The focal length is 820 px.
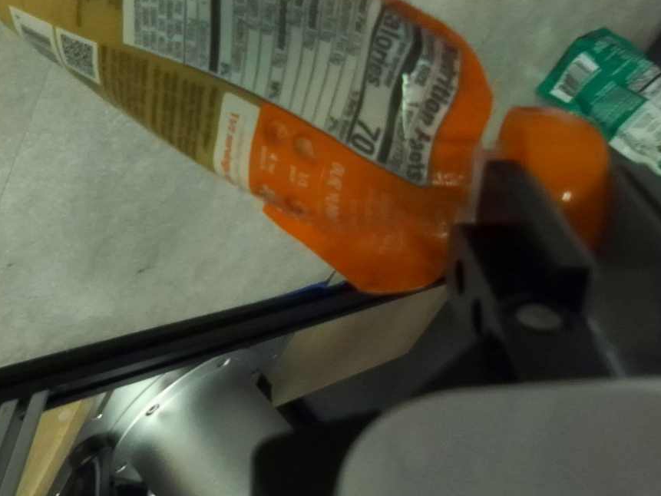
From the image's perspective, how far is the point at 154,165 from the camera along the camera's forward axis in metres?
0.365

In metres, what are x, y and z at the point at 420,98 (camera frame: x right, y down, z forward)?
(0.017, -0.028, 0.158)

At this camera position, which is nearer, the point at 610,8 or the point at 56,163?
the point at 56,163

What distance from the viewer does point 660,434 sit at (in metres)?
0.082

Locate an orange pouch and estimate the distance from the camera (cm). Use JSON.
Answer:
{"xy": [273, 94], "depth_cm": 17.2}

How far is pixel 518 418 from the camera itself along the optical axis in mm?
84

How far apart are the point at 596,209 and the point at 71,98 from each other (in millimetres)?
209

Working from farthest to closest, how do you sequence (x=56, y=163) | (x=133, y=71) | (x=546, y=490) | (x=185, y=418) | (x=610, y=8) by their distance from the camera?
1. (x=610, y=8)
2. (x=185, y=418)
3. (x=56, y=163)
4. (x=133, y=71)
5. (x=546, y=490)

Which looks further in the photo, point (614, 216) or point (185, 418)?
point (185, 418)

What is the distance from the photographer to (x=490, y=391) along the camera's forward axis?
3.41 inches

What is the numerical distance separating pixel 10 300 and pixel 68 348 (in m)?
0.069

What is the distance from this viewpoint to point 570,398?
0.284ft

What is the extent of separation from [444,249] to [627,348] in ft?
0.128

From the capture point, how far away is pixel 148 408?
518 millimetres

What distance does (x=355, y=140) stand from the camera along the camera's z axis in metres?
0.165

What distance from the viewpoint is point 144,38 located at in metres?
0.182

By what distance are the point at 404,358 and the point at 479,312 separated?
80.5 cm

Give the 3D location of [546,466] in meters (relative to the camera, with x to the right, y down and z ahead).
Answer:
(0.019, 0.020, 0.079)
